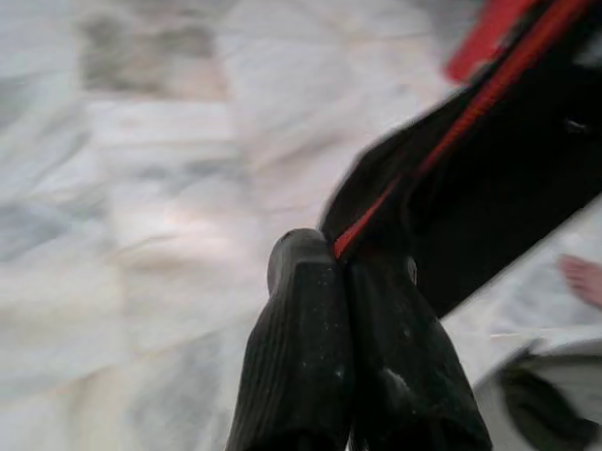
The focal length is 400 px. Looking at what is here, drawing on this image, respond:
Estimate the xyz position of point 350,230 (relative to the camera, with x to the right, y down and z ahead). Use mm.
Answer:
(11, 1, 84)

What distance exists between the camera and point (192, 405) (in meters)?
0.639

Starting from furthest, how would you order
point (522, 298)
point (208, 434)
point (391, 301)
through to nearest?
1. point (522, 298)
2. point (208, 434)
3. point (391, 301)

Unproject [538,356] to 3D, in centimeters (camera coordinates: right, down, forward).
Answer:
(20.7, 11.4, 33.7)

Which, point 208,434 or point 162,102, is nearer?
point 208,434

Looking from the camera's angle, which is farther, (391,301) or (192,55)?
(192,55)

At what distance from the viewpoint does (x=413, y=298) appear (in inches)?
2.62

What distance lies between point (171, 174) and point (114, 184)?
0.360 ft

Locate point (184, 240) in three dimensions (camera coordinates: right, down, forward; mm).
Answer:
(-223, 28, 760)

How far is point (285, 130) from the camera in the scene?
87.4 cm

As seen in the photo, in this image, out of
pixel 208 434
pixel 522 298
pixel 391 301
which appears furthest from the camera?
pixel 522 298

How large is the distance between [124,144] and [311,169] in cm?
39.2

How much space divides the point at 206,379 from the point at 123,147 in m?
0.492

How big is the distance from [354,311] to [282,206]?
2.438ft

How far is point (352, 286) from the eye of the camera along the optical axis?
0.070m

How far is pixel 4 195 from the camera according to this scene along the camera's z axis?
76.6 cm

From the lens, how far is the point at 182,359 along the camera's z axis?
667 mm

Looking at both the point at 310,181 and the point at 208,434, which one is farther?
the point at 310,181

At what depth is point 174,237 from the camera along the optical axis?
0.760m

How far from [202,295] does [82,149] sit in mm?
395

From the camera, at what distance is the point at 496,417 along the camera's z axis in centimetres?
36.6

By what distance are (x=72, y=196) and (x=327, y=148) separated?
1.732ft

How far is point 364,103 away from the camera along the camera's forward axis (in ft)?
3.088
